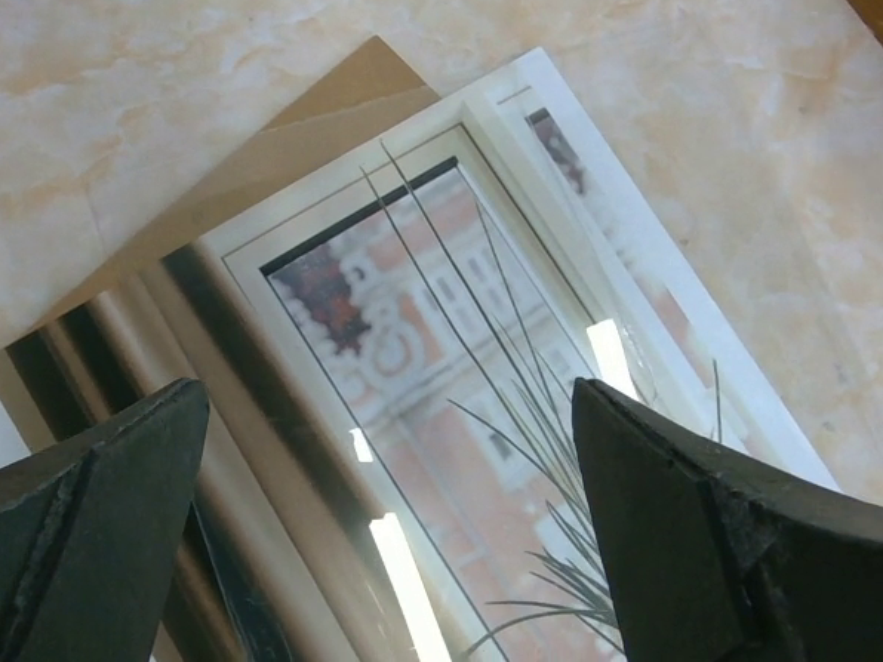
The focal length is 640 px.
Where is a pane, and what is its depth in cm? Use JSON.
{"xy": [421, 314], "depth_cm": 27.7}
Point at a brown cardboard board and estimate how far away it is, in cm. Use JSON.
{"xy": [374, 91], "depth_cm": 29.0}
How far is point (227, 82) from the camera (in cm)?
28.6
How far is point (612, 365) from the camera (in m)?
0.286
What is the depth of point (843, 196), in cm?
31.7
